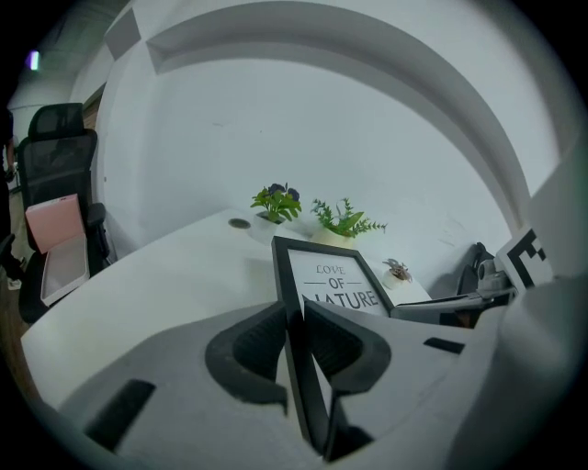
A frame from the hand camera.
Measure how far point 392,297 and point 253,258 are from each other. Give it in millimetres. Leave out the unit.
377

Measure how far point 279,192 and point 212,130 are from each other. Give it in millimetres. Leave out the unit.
411

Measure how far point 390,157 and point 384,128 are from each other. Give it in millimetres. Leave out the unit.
103

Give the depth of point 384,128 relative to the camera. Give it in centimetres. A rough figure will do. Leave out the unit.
35

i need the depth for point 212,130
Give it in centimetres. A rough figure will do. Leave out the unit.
40

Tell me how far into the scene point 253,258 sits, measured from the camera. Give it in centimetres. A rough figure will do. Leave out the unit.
29

